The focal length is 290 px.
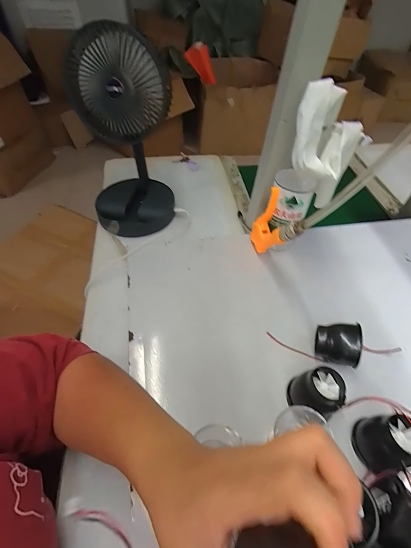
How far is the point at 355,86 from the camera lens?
216.7 centimetres

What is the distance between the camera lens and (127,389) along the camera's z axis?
28.8cm

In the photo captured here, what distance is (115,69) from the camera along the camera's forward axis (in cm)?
42.7

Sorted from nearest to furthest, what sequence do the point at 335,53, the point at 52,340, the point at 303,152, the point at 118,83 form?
1. the point at 52,340
2. the point at 303,152
3. the point at 118,83
4. the point at 335,53

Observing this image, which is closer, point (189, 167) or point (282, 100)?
point (282, 100)

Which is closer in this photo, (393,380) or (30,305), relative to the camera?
(393,380)

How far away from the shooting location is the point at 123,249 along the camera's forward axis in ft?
1.726

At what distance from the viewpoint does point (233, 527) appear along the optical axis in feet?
0.491

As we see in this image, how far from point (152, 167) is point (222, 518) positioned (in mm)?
738

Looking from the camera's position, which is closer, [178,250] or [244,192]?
[178,250]

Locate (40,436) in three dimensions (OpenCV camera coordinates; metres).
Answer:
(-0.159, 0.157, 0.279)

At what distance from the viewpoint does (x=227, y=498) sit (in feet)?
0.501

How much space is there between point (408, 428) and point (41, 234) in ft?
2.949

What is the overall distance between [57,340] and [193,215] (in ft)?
1.255

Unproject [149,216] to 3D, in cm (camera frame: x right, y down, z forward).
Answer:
(-11.2, -11.4, 58.0)

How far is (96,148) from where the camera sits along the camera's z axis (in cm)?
193.3

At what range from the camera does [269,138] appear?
44.0cm

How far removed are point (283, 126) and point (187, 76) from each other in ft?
6.384

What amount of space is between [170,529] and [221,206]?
558mm

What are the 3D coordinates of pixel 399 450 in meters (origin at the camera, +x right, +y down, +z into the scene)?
(0.198, 0.180, 0.295)

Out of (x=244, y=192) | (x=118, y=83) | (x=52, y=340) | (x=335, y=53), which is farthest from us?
(x=335, y=53)

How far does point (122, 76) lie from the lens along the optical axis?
0.424 m
